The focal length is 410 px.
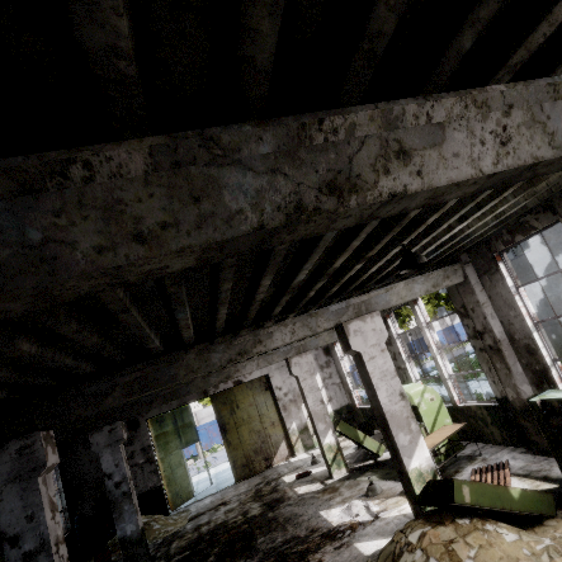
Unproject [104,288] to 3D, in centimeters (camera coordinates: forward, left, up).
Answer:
(180, 73, -3)

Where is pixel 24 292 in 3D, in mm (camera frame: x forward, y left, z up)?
(1570, 916, -37)

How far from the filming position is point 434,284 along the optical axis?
8531mm

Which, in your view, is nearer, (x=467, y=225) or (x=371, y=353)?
(x=467, y=225)

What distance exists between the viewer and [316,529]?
9307 millimetres

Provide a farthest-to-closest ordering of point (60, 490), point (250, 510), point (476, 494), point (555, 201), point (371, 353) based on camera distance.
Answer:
point (60, 490) > point (250, 510) > point (371, 353) > point (555, 201) > point (476, 494)

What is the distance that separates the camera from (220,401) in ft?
62.5

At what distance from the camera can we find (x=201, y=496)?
18.9 meters

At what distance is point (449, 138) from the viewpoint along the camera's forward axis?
6.47 feet

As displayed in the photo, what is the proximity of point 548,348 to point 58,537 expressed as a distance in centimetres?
896

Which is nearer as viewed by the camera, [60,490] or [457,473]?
[457,473]

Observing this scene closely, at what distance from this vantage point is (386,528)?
7891 millimetres

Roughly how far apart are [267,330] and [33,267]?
6135 mm

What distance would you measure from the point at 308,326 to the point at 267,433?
12.7 metres

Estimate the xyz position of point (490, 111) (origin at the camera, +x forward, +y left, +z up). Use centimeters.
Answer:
(203, -111, 90)

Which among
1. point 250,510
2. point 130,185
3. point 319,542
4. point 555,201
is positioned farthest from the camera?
point 250,510

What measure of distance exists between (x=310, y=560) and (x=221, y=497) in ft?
31.2

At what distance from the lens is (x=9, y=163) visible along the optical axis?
146 cm

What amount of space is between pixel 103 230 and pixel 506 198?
5553 millimetres

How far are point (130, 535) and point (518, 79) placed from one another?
13342 mm

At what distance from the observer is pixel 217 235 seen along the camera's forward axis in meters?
1.70

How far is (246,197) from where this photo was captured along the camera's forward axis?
1.72 m

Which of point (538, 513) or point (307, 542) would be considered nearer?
point (538, 513)
